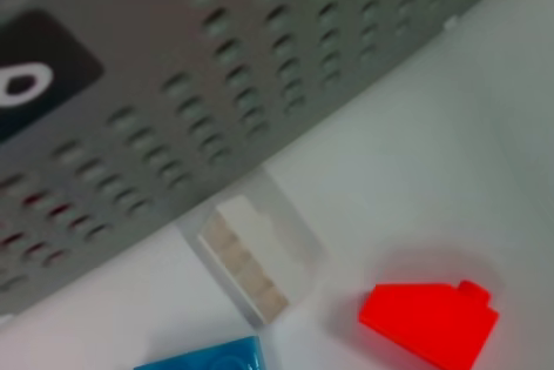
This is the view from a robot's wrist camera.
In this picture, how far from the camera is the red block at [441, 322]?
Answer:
Maybe 0.179m.
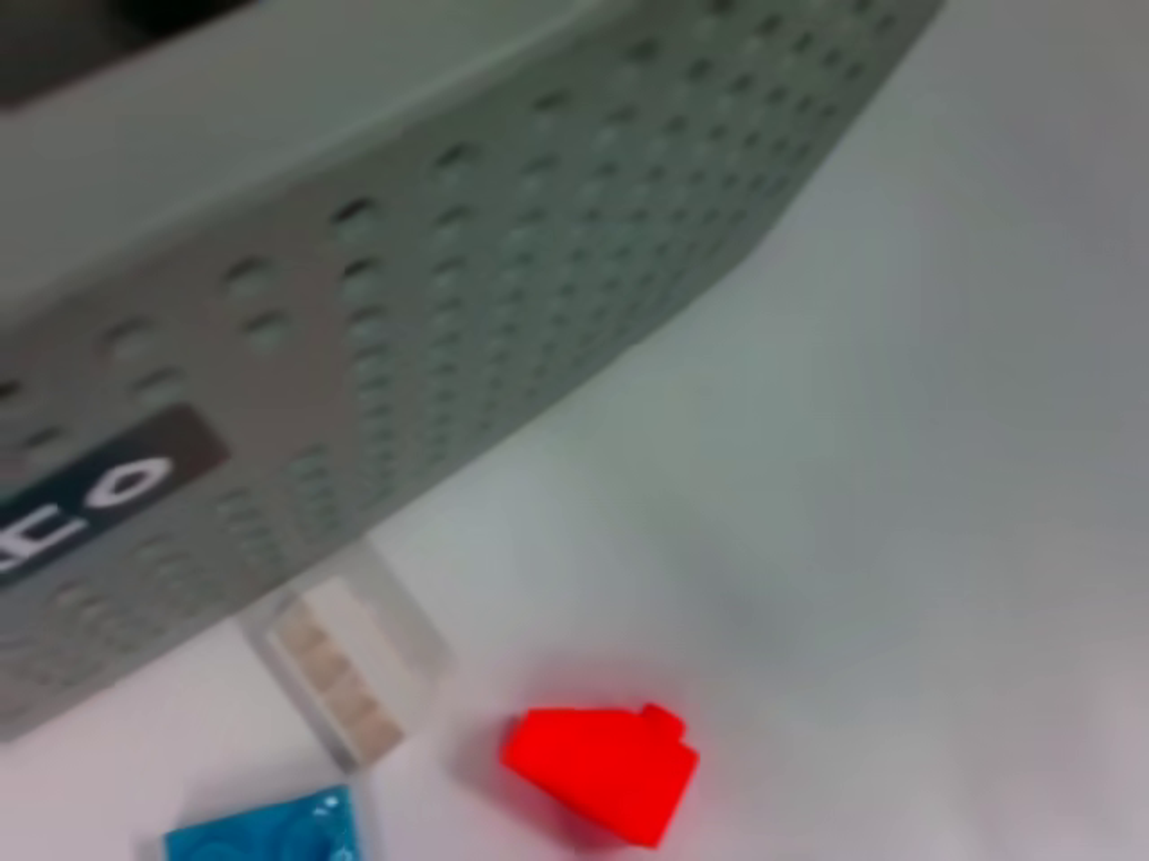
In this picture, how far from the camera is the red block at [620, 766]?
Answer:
Maybe 0.193m.
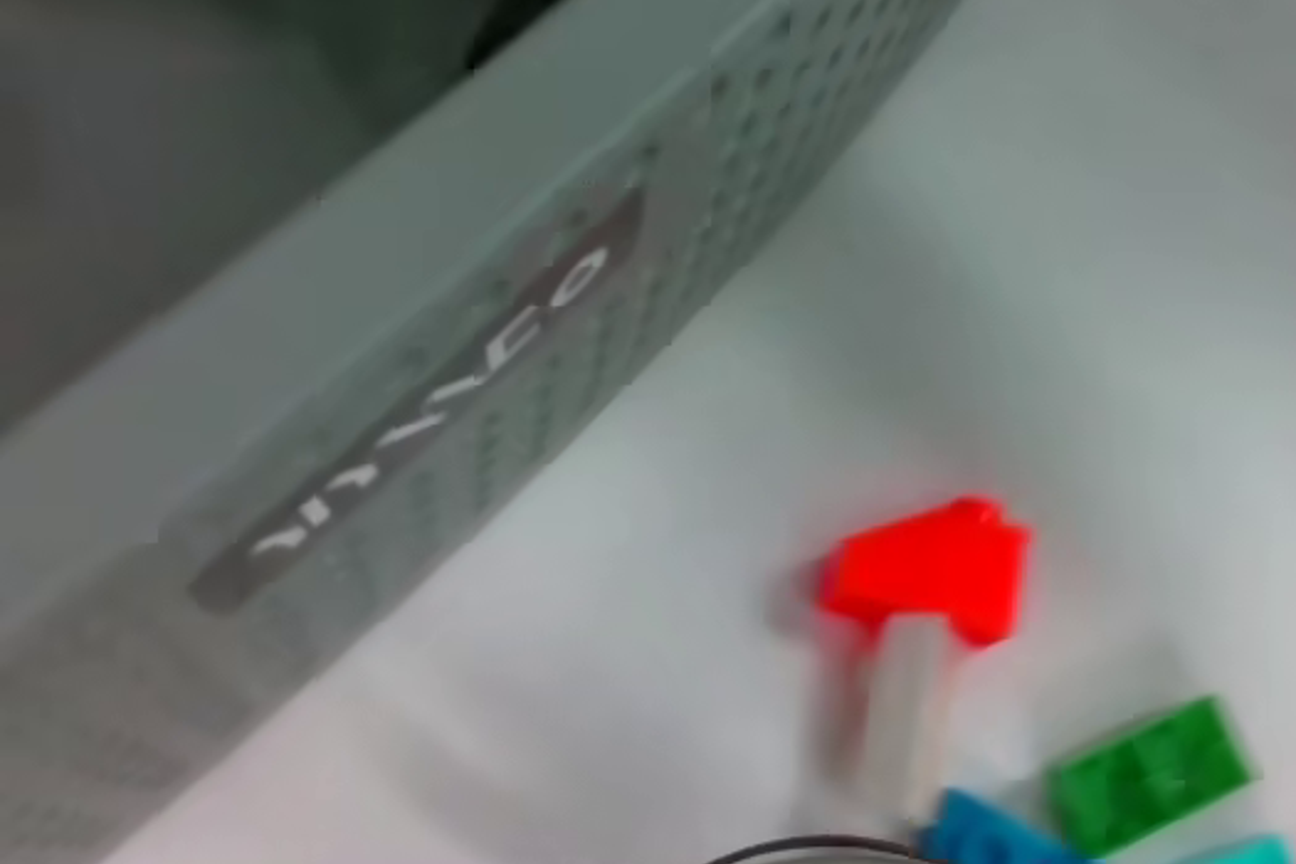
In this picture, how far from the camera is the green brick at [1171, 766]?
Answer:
Maybe 0.254m.
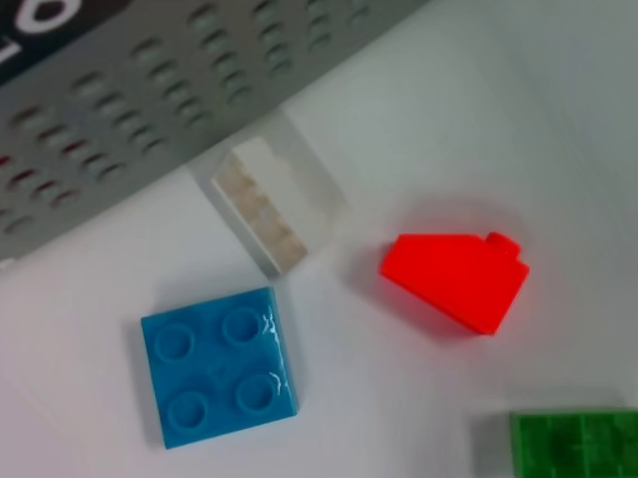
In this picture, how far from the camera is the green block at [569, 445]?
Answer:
Maybe 0.181m.
